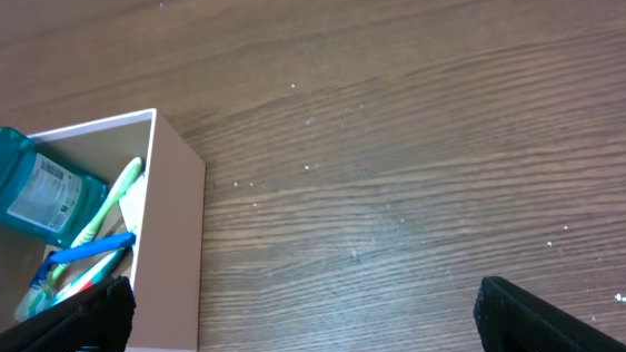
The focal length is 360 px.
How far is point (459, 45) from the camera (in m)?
0.400
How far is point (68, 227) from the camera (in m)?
0.350
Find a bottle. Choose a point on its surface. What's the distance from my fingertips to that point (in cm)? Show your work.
Where the fingertips would meet: pixel (298, 297), depth ≈ 9.5 cm
Bottle: pixel (27, 192), depth ≈ 30.7 cm
Ahead = object depth − fingertip depth = 30.7 − 9.5 = 21.2 cm
Right of the fingertips ≈ -23.4 cm
Down from the fingertips ≈ -1.1 cm
Total distance = √(ahead² + right² + down²) = √(21.2² + (-23.4)² + (-1.1)²) = 31.6 cm
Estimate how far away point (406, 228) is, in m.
0.318
